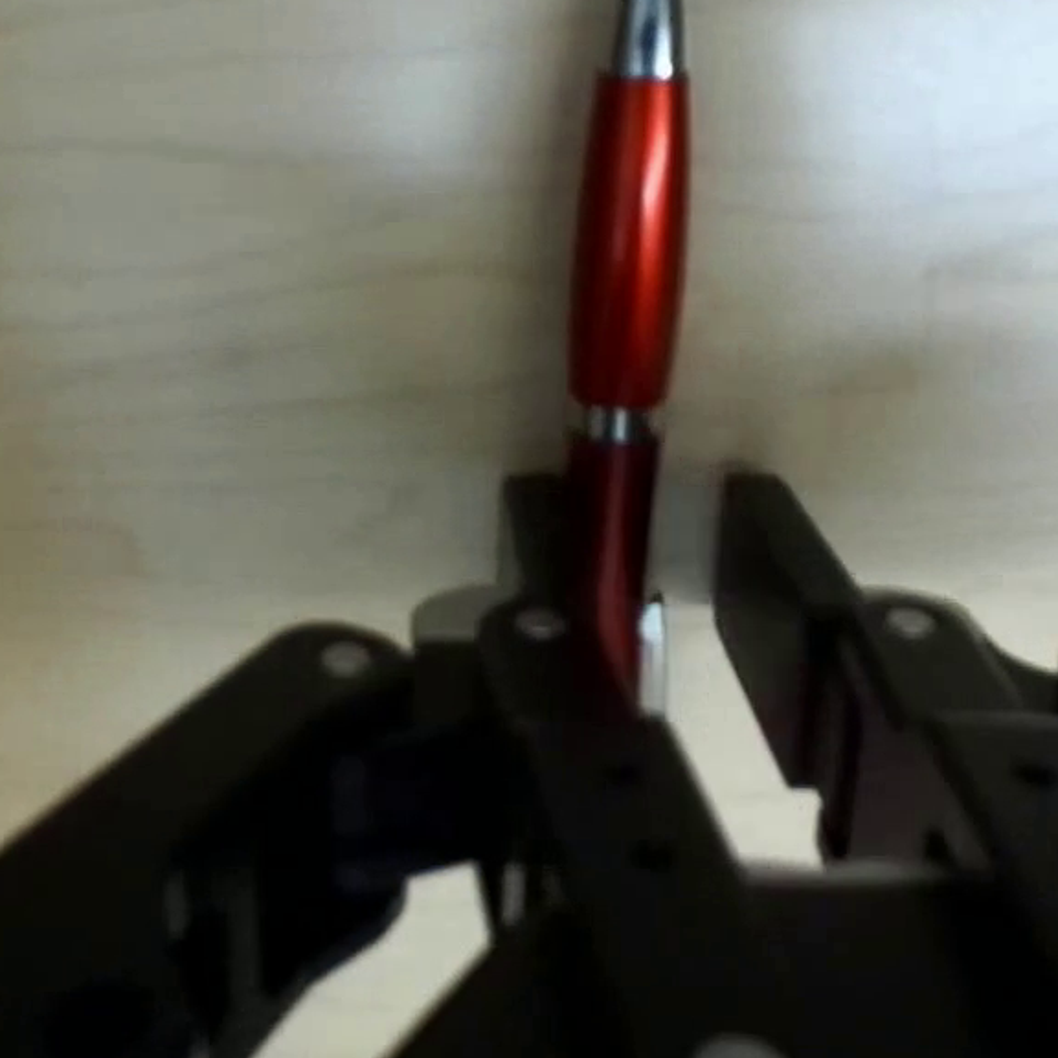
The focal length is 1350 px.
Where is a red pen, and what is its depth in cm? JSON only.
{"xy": [634, 177], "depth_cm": 15.0}
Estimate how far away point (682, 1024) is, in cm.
7.3
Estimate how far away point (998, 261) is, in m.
0.160
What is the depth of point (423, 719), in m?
0.122
